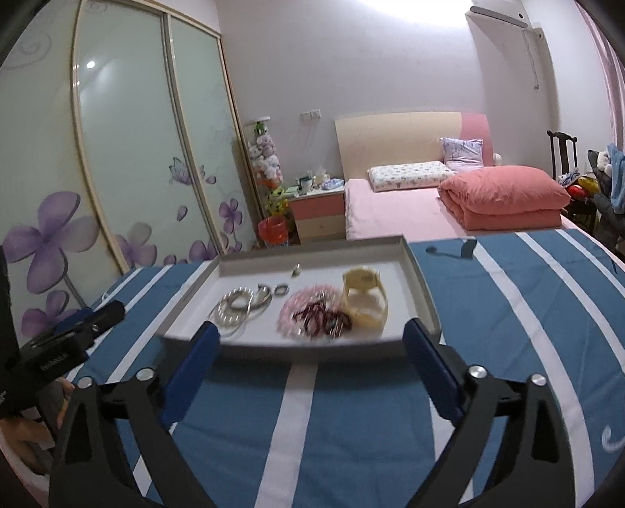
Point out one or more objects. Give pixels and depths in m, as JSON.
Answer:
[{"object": "shallow white cardboard jewelry tray", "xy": [419, 275], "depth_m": 0.275}]

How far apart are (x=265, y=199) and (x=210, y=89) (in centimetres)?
115.6

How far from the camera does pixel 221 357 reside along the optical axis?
248 mm

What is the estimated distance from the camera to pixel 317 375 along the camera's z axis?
0.712 ft

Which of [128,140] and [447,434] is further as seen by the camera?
[128,140]

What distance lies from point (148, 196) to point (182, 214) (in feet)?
0.95

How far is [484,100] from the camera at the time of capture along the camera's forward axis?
156.2 centimetres

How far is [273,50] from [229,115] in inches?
30.37

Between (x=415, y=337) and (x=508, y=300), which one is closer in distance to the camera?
(x=415, y=337)

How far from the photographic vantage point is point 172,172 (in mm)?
1255

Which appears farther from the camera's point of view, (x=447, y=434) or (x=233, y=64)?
(x=233, y=64)

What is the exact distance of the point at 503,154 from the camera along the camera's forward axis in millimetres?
1755

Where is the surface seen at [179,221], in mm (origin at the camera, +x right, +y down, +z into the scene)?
(-798, -193, 1309)

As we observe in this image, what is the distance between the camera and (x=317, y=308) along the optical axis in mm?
290

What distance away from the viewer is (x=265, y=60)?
5.657 ft

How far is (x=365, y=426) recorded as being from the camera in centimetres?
15.9

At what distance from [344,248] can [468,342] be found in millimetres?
239

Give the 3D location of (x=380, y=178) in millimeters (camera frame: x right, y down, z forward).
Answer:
(501, -556, 1700)
